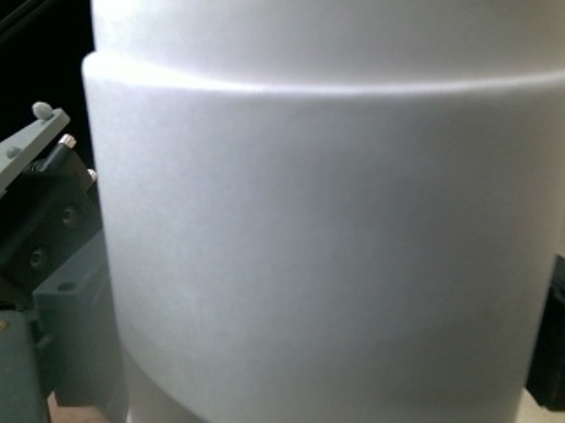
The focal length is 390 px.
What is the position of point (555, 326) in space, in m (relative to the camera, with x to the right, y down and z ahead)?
(0.049, 0.021, 0.070)

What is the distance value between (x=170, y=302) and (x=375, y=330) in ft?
0.093

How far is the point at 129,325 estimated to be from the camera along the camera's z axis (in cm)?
6.3

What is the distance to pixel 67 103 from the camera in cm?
103.0

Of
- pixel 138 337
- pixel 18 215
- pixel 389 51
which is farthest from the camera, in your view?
pixel 18 215

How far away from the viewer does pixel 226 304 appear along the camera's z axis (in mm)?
50

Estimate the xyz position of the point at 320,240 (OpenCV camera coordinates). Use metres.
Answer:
(0.004, 0.003, 0.045)

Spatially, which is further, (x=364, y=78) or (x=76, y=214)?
(x=76, y=214)

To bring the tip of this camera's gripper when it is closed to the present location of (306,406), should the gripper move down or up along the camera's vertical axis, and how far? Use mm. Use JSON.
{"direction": "down", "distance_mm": 21}

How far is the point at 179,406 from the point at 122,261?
0.082ft

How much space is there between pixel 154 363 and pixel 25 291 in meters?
0.103

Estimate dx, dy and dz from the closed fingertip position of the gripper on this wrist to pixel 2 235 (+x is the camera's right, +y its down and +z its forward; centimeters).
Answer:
(-10.6, 0.2, 2.1)

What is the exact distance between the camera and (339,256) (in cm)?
4.5

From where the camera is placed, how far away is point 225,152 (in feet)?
0.142

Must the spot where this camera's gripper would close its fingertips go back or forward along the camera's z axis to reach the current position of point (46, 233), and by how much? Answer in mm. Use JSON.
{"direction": "forward", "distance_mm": 31}

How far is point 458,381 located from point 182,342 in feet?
0.132

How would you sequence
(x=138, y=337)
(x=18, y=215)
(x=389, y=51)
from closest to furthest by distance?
(x=389, y=51) → (x=138, y=337) → (x=18, y=215)

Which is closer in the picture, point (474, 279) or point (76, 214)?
point (474, 279)

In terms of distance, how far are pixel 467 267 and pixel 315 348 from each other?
22 mm

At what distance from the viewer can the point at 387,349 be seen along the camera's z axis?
5.0 cm

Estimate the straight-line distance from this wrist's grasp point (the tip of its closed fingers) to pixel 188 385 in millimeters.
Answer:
61

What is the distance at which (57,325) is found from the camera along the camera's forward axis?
6.5 centimetres

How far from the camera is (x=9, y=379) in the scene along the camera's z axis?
2.01 inches

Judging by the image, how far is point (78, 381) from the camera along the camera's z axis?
69mm

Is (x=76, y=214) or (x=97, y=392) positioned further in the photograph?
(x=76, y=214)

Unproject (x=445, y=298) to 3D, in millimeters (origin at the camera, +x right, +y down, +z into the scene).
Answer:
(21, 11, 49)

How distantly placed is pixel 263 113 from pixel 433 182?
20 mm
